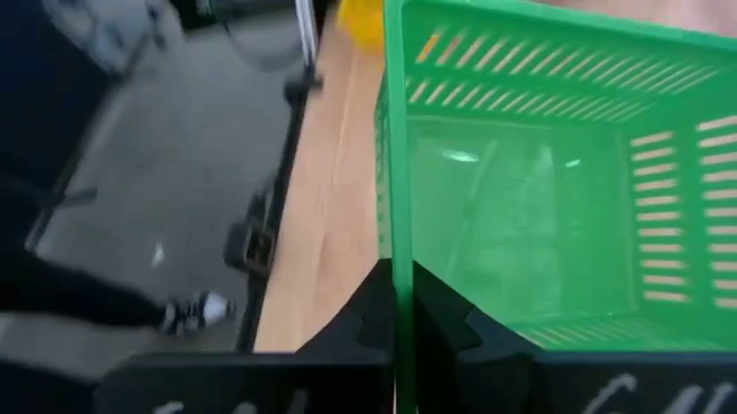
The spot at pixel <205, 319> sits 131.3 cm from the camera.
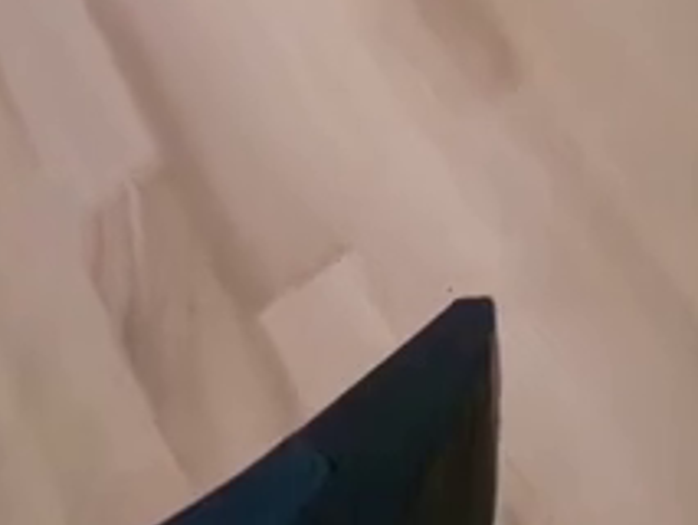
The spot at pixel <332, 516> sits 6.5 cm from the camera.
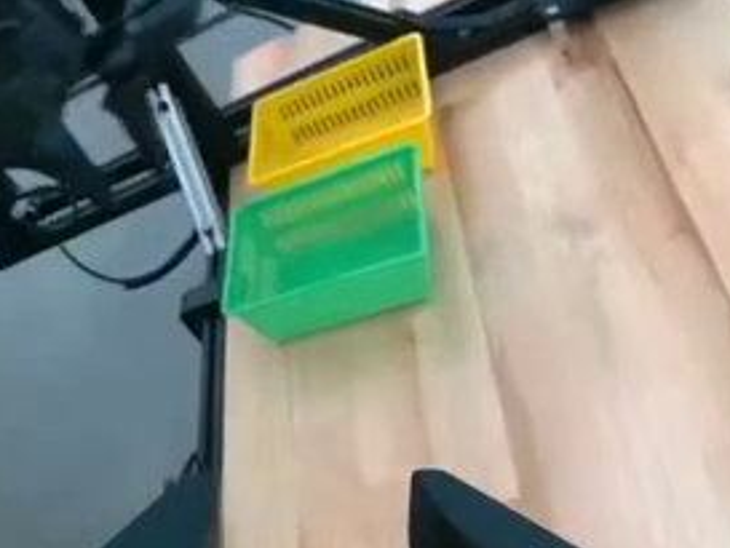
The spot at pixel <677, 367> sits 50.7 cm from the camera.
